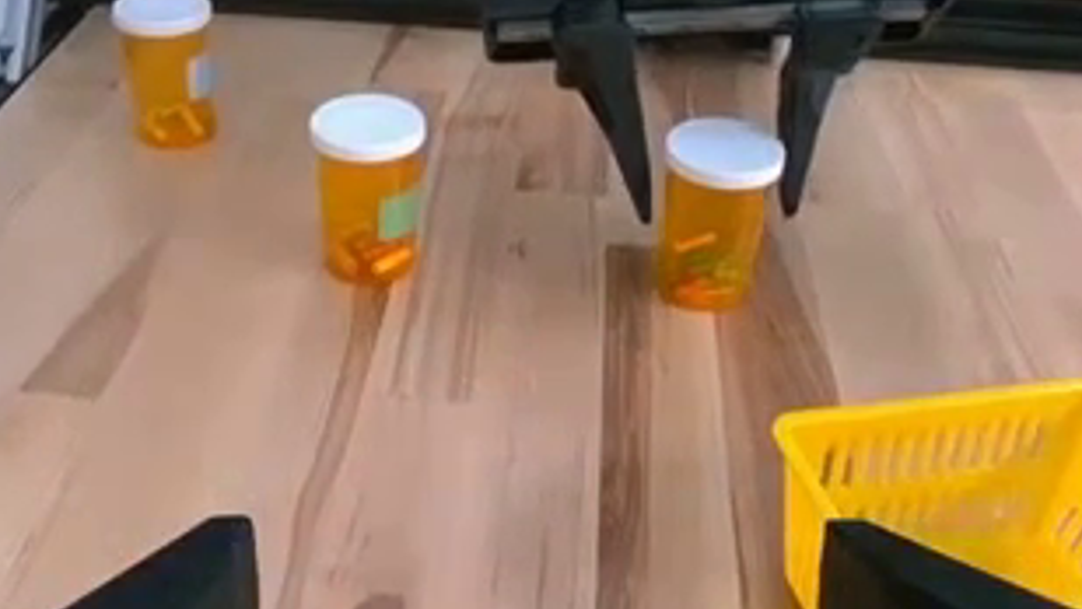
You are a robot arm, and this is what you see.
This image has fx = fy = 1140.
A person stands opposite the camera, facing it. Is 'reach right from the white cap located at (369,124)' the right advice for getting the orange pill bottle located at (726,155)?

no

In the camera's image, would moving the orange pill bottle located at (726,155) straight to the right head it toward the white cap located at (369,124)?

no

